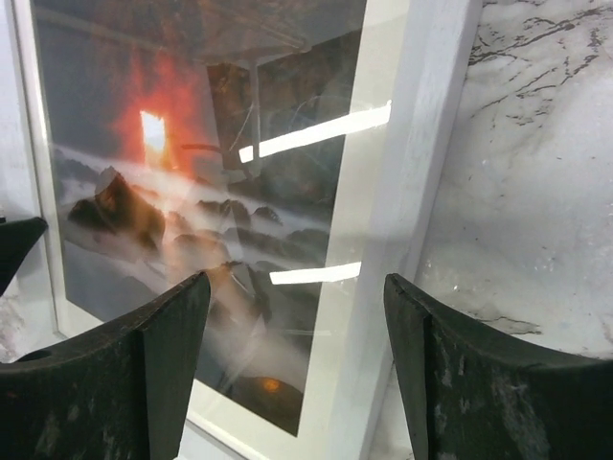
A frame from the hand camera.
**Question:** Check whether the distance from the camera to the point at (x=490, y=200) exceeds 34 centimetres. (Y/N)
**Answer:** N

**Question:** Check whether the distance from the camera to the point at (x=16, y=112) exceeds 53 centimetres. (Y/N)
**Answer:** N

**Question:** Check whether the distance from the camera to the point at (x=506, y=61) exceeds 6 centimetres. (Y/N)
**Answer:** Y

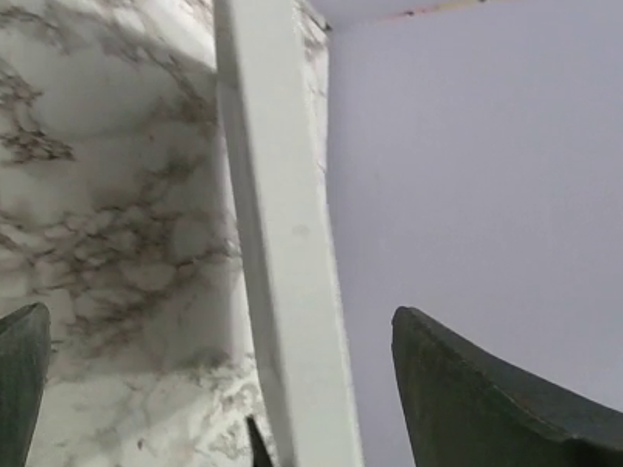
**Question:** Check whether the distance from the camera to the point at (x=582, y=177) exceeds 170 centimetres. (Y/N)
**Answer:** N

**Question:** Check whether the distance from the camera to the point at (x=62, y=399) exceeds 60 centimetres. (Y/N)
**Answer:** N

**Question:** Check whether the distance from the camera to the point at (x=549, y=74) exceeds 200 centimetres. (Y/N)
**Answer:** N

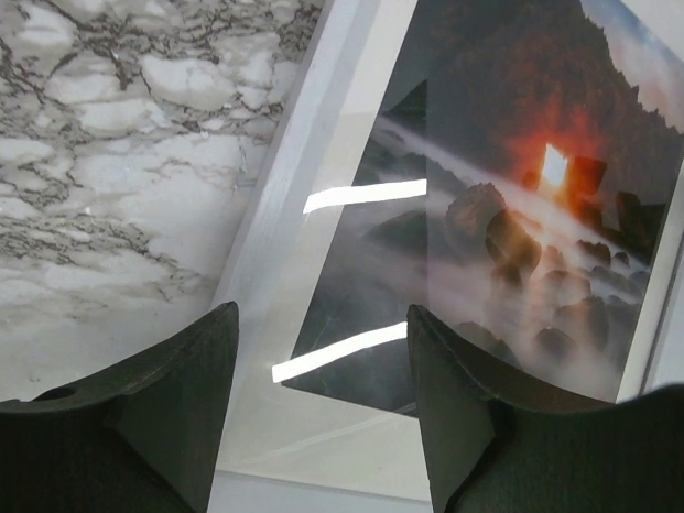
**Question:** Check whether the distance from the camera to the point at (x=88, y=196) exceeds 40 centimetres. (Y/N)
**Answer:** N

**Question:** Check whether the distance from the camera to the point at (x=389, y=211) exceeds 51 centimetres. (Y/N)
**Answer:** N

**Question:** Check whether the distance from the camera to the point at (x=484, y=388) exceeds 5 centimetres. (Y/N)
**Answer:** Y

